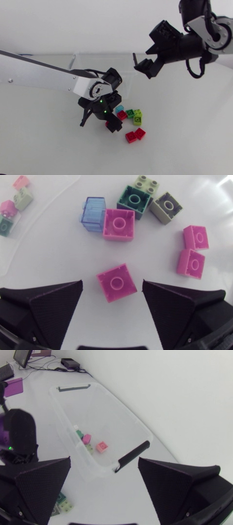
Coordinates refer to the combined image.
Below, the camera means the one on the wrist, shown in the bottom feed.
Question: Say how much deeper the point at column 170, row 410 sits than the point at column 135, row 465. (Unit: centimetres) Format: JSON
Answer: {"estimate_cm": 8.3}

Question: which one closer to camera, the point at column 161, row 447 or the point at column 117, row 402? Format: JSON
Answer: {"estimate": "point at column 117, row 402"}

Question: Range to the point at column 137, row 487? (Unit: centimetres) Format: JSON
Answer: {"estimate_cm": 36.8}

Question: how far away is the point at column 161, row 447 from the point at column 170, row 410
(Unit: centimetres) Format: JSON
Answer: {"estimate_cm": 20.0}

Question: Say the depth of the point at column 122, row 361. (Unit: centimetres) Format: JSON
Answer: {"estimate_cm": 57.9}

Question: What is the direct line distance between the point at column 82, row 422 and the point at column 122, row 361? (Unit: centimetres) Format: JSON
Answer: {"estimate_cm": 47.6}

Question: distance from camera to the point at column 82, row 422? (Unit: centimetres) Format: JSON
Answer: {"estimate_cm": 45.7}

Question: What's the distance between the point at column 135, row 465 and the point at column 137, row 487? (Unit: centimetres) Format: JSON
Answer: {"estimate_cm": 9.1}

